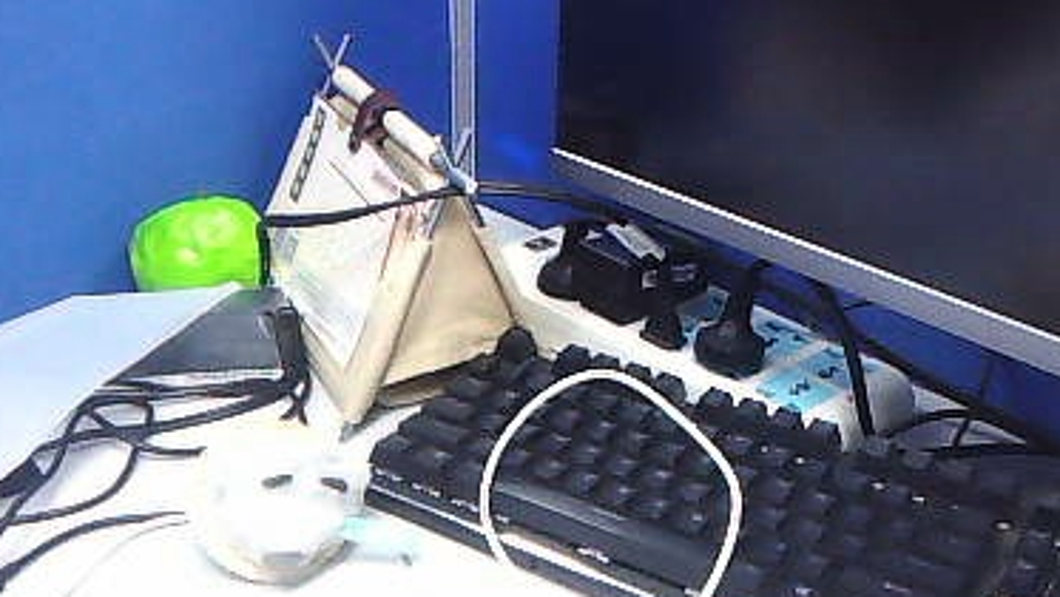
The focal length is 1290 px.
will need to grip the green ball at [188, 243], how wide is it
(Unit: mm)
About 52 mm.

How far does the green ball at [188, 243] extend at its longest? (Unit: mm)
About 73 mm.

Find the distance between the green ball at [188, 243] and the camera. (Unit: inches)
About 29.3 in.

